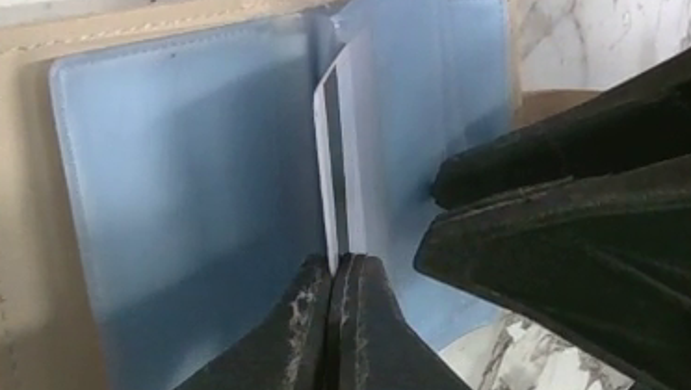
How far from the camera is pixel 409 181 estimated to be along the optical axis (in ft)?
0.642

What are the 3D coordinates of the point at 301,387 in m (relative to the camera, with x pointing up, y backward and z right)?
(-0.020, -0.087, -0.005)

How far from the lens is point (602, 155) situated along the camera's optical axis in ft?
0.617

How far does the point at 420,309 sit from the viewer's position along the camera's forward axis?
210 millimetres

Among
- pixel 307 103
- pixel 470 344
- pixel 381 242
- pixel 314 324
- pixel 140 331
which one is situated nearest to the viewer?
pixel 314 324

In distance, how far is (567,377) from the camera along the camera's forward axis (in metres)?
0.301

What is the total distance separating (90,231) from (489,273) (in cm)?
8.6

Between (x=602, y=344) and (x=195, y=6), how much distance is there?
11.2 cm

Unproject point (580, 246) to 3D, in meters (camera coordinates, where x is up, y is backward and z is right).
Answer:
(-0.011, -0.167, 0.049)

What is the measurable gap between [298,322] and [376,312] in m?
0.011

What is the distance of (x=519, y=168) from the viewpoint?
193 millimetres

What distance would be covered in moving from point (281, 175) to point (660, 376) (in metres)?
0.094

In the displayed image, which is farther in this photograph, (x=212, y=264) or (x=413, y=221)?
(x=413, y=221)

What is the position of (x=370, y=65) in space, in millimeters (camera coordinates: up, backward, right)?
(29, -180, 6)

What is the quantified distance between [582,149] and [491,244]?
3.6cm

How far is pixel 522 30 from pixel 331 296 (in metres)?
0.146

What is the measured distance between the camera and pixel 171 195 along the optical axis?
0.145m

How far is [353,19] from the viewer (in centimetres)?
17.3

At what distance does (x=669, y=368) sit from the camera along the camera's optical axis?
17.5cm

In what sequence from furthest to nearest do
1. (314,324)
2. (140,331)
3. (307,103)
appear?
(307,103)
(140,331)
(314,324)

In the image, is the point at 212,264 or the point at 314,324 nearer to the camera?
the point at 314,324

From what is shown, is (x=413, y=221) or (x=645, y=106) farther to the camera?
(x=413, y=221)

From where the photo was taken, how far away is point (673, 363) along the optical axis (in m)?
0.174
